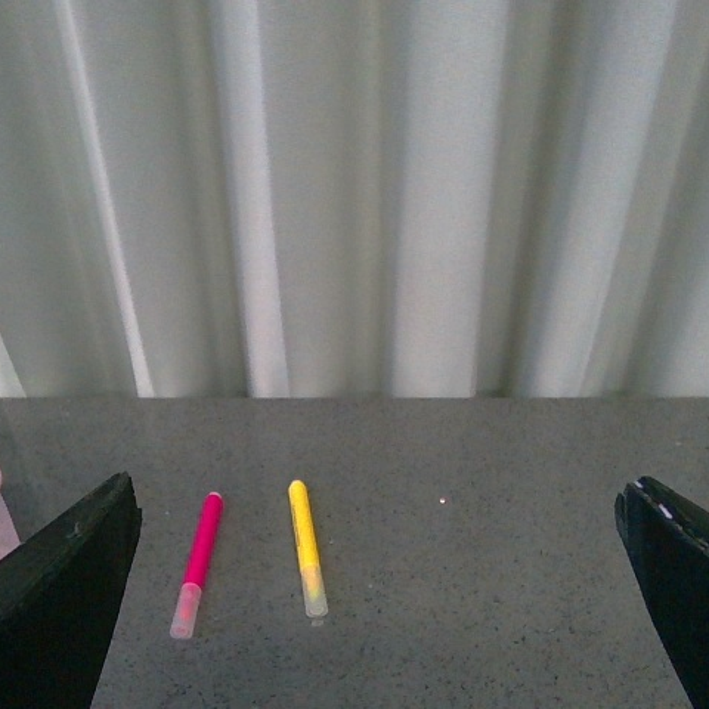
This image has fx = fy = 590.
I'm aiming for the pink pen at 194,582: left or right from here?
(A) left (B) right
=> A
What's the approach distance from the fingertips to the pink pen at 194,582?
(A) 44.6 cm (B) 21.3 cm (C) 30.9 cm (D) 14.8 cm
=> B
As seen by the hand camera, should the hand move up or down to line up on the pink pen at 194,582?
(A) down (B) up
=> A
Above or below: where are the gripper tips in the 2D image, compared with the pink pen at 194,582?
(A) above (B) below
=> A
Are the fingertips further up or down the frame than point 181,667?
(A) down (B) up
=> B
